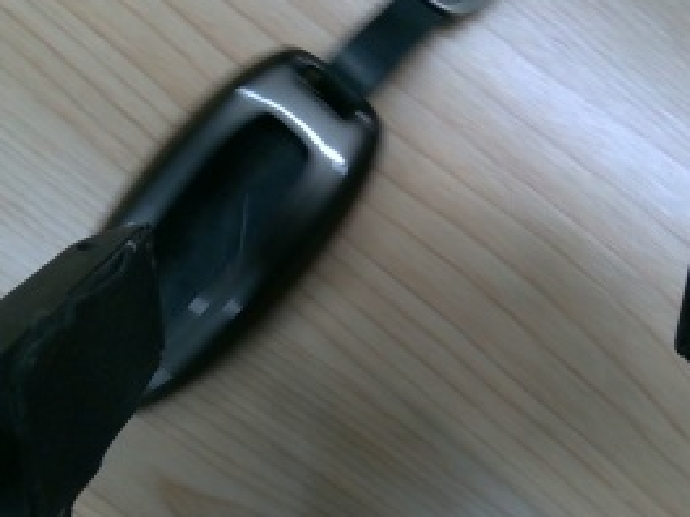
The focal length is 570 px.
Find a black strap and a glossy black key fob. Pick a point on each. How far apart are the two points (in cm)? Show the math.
Black strap: at (375, 50), depth ≈ 12.5 cm
Glossy black key fob: at (244, 194), depth ≈ 11.9 cm
Gap across the image ≈ 4.2 cm
Depth gap = 12.5 − 11.9 = 0.6 cm
Straight-line distance = √(gap across the image² + depth gap²) = √(4.2² + 0.6²) = 4.2 cm
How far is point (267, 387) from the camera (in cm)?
13.4
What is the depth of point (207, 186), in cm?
12.0
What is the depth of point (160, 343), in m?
0.089
